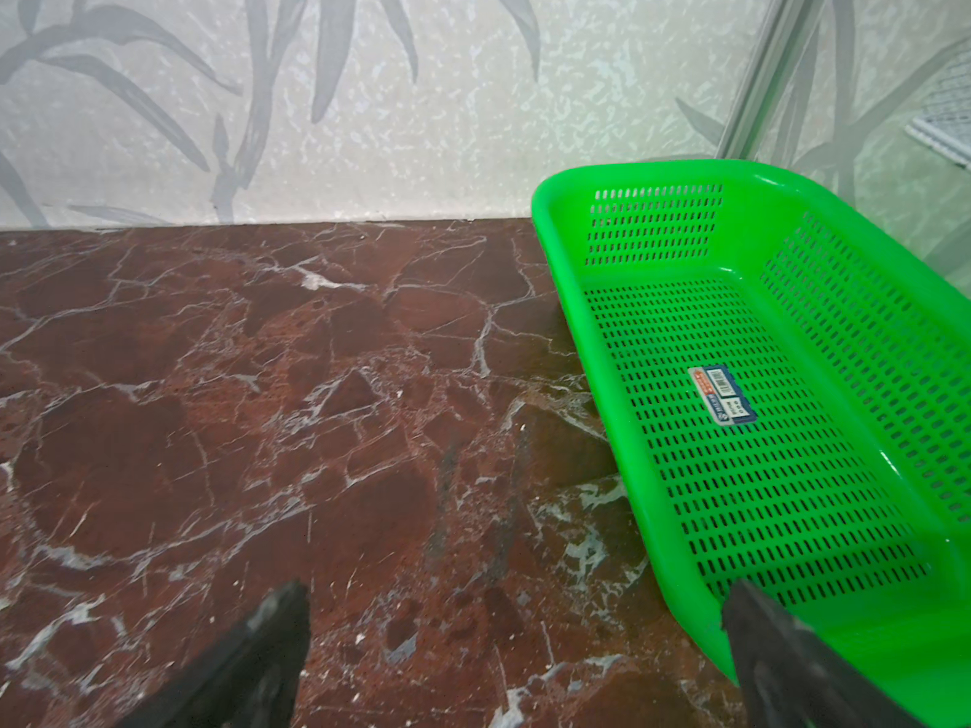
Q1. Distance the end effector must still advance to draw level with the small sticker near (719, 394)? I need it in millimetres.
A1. Approximately 224 millimetres.

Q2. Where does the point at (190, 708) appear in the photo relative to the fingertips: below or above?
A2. Below.

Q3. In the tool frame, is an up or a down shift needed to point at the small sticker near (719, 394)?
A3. Down.

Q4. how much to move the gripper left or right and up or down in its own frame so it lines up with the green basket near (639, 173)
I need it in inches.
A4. 4.7 inches to the right; 2.4 inches up.

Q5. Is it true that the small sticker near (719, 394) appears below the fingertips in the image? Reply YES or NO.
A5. NO.

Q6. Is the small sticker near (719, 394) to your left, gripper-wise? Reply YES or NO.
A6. NO.

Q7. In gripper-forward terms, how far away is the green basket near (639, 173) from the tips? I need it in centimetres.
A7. Approximately 34.5 centimetres.

